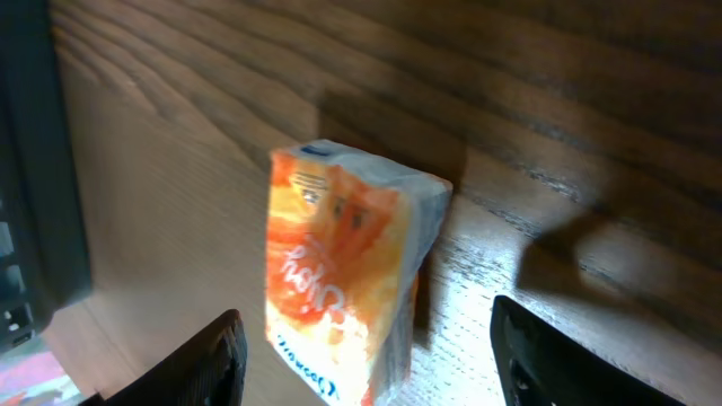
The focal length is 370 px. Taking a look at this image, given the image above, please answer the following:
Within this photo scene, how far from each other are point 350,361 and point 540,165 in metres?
0.071

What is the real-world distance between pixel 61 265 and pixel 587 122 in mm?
363

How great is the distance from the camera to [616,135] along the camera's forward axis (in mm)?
81

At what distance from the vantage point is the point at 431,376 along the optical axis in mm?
130

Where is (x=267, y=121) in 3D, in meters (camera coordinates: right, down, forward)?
(-0.035, -0.031, 0.142)

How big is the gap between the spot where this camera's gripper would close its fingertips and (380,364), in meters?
0.013

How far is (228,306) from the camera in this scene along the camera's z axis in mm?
197

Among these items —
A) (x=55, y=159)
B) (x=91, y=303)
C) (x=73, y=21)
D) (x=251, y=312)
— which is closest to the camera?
(x=251, y=312)

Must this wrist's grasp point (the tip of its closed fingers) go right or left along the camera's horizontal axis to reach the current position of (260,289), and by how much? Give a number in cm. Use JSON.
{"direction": "left", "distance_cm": 4.7}

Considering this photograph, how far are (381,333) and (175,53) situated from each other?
5.97 inches

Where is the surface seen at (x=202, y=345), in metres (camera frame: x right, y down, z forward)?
(-0.031, 0.029, 0.073)

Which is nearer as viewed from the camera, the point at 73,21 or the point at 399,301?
the point at 399,301

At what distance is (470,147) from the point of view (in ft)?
0.328

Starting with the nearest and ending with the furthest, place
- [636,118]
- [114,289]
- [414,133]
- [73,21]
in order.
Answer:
[636,118] < [414,133] < [73,21] < [114,289]

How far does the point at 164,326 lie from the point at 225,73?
0.195 metres

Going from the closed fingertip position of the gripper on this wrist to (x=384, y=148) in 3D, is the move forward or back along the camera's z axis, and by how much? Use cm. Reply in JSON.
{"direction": "forward", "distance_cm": 2.1}

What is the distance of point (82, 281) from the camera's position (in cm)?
31.5

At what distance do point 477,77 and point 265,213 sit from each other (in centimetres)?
10.2

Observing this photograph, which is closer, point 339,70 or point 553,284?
point 553,284

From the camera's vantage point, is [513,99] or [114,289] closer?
[513,99]

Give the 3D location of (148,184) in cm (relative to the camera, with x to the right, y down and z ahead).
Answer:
(-12.2, -1.0, 21.2)

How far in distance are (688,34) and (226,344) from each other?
115 millimetres

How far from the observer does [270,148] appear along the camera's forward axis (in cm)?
14.5

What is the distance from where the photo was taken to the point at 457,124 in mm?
100

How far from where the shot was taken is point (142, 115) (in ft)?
0.641

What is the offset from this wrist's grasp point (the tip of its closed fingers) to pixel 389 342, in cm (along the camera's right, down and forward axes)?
(0.9, 0.3, 0.4)

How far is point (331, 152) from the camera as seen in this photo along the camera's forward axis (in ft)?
0.351
